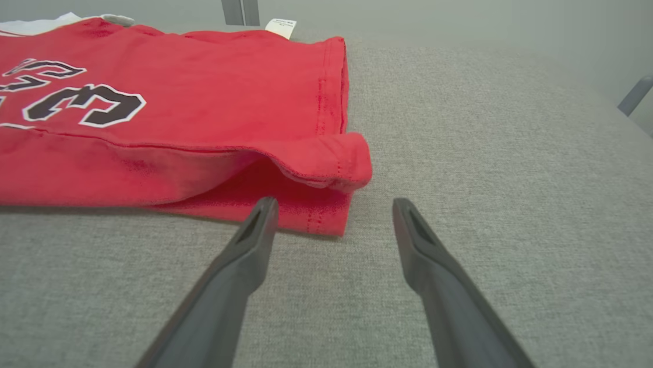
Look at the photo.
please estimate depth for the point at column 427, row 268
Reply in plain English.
Somewhere near 7.9 centimeters.
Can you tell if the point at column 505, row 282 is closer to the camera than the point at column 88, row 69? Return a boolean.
True
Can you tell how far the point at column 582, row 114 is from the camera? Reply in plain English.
About 25.5 centimeters from the camera.
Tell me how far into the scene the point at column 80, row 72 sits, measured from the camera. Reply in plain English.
Approximately 22.8 centimeters.
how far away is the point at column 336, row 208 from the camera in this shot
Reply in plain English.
It's 14.5 centimeters away.
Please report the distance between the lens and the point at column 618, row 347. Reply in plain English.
Maybe 12.4 centimeters.
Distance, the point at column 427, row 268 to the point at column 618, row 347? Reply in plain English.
They're about 12.4 centimeters apart.
